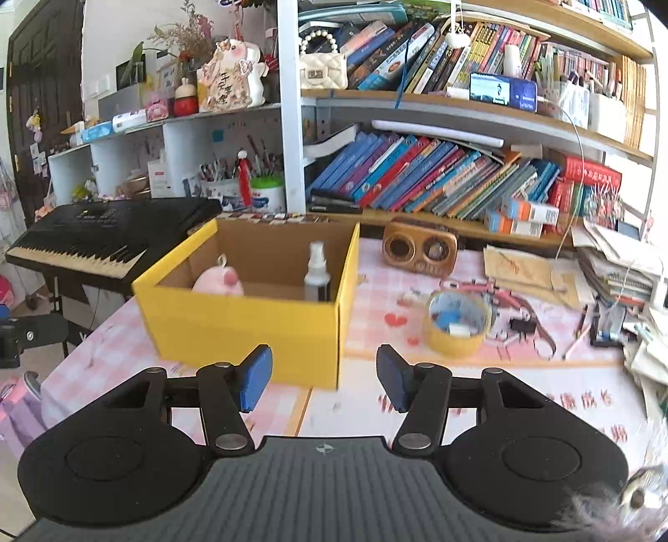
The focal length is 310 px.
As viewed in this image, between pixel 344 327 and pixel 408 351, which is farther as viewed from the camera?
pixel 408 351

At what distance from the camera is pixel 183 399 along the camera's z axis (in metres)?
0.082

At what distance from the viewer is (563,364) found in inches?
13.06

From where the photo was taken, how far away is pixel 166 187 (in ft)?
2.893

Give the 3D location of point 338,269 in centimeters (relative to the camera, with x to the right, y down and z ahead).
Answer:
(2.7, -1.1, 49.4)

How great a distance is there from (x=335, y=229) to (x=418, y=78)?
0.446 m

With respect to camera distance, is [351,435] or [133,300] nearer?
[351,435]

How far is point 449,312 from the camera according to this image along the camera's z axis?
418 millimetres

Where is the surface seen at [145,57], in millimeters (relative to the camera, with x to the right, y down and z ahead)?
(-699, -873, 856)

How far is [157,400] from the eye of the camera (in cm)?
6.7

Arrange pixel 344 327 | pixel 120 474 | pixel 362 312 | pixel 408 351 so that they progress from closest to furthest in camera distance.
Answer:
1. pixel 120 474
2. pixel 344 327
3. pixel 408 351
4. pixel 362 312

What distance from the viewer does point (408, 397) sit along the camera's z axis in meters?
0.086

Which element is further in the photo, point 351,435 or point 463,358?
point 463,358

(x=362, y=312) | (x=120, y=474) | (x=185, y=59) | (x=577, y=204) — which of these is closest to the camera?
(x=120, y=474)

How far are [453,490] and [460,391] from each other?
0.142 ft

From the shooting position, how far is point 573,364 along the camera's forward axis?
1.072 feet

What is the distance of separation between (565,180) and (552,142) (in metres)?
0.132

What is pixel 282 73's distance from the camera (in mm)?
563

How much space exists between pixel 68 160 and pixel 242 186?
1.049 meters

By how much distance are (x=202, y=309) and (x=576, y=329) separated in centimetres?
56.1

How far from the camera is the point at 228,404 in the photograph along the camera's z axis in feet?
0.230

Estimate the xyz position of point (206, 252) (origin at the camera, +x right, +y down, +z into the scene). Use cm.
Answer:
(-18.4, -3.9, 47.6)

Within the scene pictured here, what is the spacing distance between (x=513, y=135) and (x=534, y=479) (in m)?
0.885
